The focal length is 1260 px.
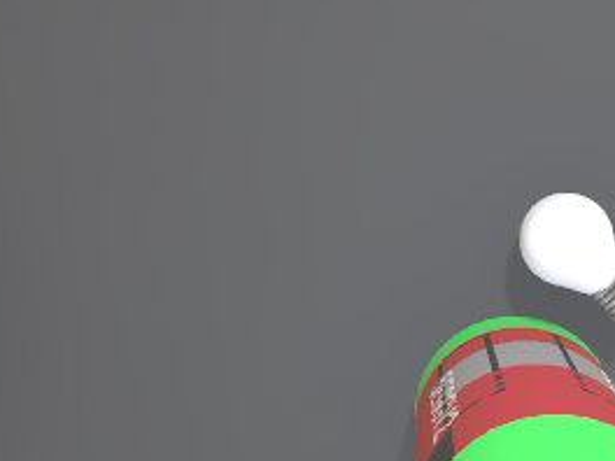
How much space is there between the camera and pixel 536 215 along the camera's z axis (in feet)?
1.072

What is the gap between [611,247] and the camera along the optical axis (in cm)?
32.6

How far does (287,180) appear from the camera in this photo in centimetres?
34.9

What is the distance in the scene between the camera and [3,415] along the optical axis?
1.194ft
